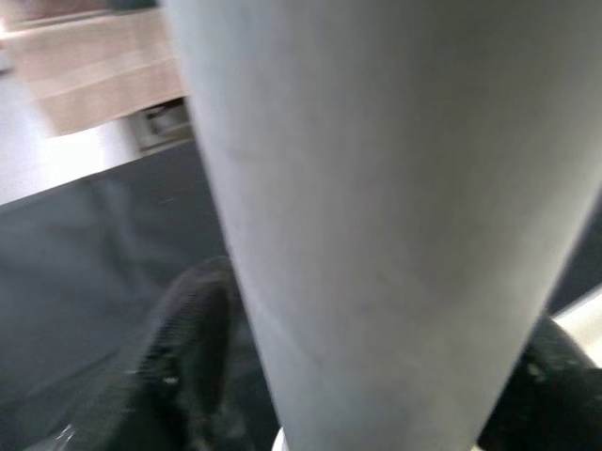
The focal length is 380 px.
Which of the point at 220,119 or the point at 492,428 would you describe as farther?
the point at 492,428

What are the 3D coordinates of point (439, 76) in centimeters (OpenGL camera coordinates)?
(1.3, 1.3, -3.5)

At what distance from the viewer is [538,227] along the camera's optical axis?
4.5 cm

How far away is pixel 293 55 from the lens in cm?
3.5

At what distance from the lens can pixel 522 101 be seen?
36 mm

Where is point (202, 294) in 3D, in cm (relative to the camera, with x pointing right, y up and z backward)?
(-2.0, -1.5, -7.6)

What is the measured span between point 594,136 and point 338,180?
0.091 feet

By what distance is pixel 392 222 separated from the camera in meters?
0.042

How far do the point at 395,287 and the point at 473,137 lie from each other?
0.064 ft

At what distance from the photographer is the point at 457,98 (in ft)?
0.117

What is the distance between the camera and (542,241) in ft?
0.153

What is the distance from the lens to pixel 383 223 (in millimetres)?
42

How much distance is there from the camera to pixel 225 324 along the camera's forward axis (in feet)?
0.257

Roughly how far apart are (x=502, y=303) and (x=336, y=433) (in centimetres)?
3.3

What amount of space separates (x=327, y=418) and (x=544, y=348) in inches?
1.43

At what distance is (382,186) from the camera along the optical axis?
1.56 inches

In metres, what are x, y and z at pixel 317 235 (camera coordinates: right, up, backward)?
(0.002, -0.002, -0.044)

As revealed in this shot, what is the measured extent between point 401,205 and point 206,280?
0.053 metres

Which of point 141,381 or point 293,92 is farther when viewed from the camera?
point 141,381

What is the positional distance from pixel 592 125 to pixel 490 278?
20 millimetres

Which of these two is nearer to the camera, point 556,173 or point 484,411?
point 556,173
